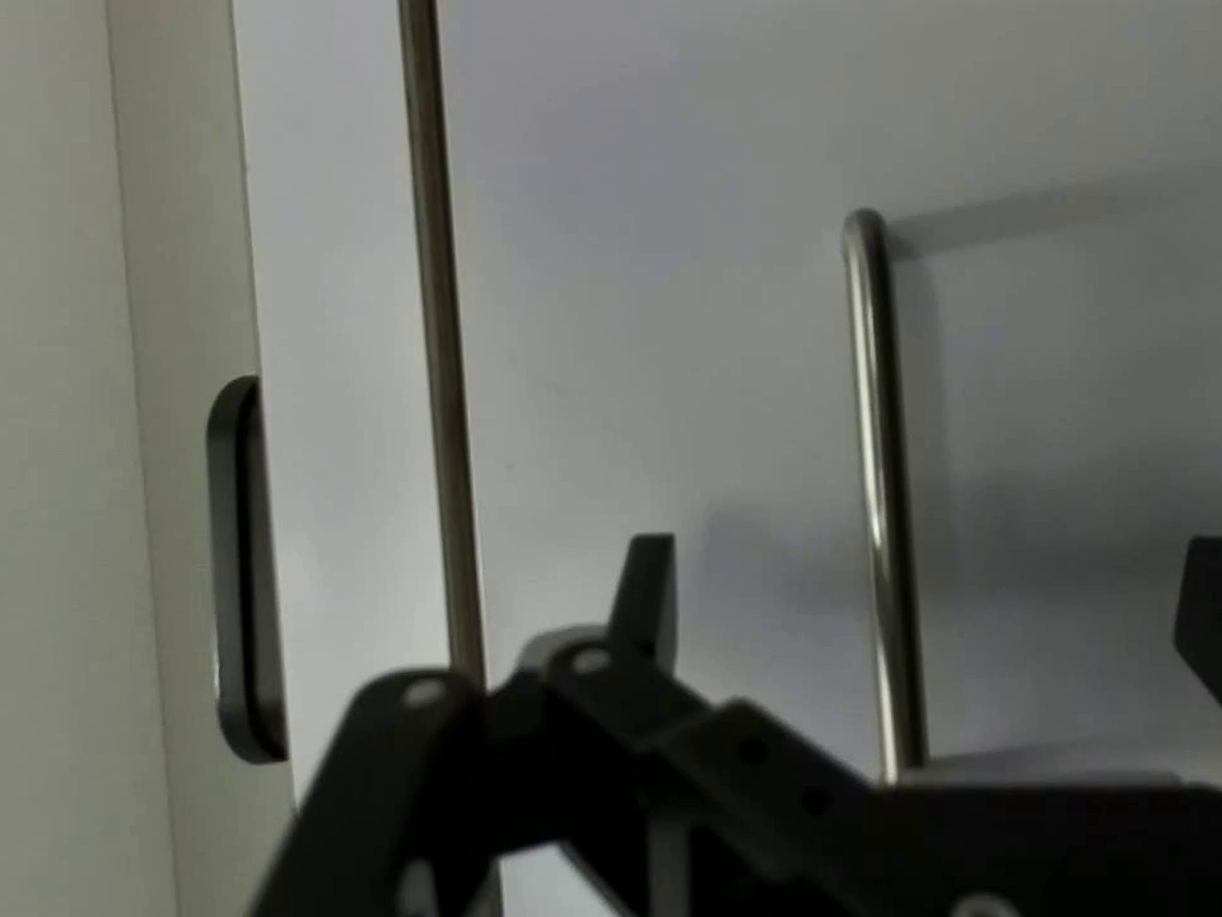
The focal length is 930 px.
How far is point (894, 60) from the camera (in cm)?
17.2
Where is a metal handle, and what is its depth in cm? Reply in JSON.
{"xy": [239, 524], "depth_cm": 42.5}
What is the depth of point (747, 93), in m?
0.18
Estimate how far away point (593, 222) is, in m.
0.18
